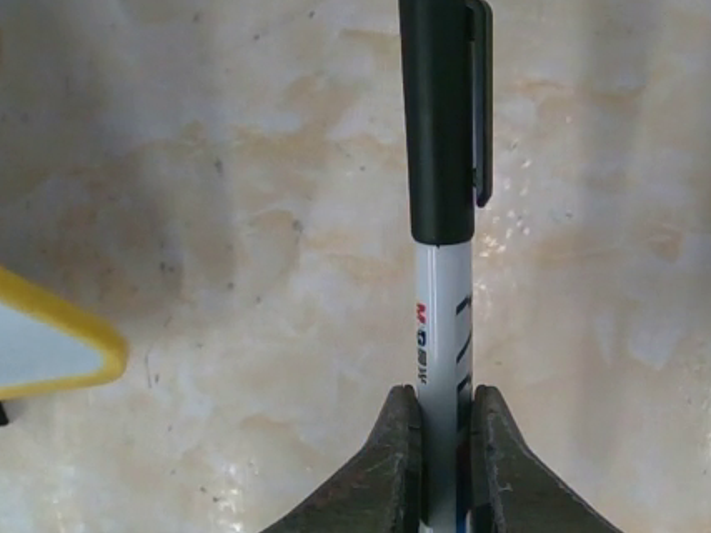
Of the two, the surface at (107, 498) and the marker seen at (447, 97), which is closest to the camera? The marker seen at (447, 97) is nearer.
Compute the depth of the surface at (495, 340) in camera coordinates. About 19.9 centimetres.
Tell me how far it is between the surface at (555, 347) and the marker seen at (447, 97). Around 10.1 centimetres.
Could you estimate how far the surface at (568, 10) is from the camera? Roughly 16.9 centimetres from the viewpoint.
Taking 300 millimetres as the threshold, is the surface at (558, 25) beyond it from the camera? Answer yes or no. No.
